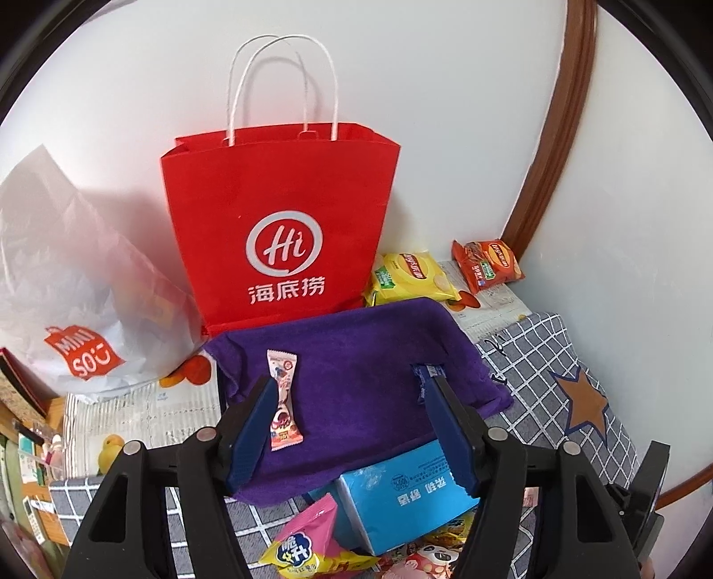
[request] what is distance of the purple towel at (356, 356) to the camera
I need it in centimeters. Tell me briefly.
[reply] 37.2 cm.
[request] Depth check: is the red paper bag at (280, 214) in front of the spot at (410, 402) from the camera's point of view?
[reply] Yes
[request] Which has more distance from the camera: the spot at (430, 169) or the spot at (252, 300)? Tell me briefly.
[reply] The spot at (430, 169) sits farther back.
[request] In three-dimensional space, how far apart are the red paper bag at (280, 214) and the spot at (410, 402) (centimeters)? Tell me briefly.
[reply] Straight line: 26.8 cm.
[request] What's the z-distance of the spot at (450, 327) from the camera (centimeters)? Tell me briefly.
[reply] 40.0 cm or so.
[request] The spot at (393, 104) vs the spot at (315, 162): is the first one nearer the camera?
[reply] No
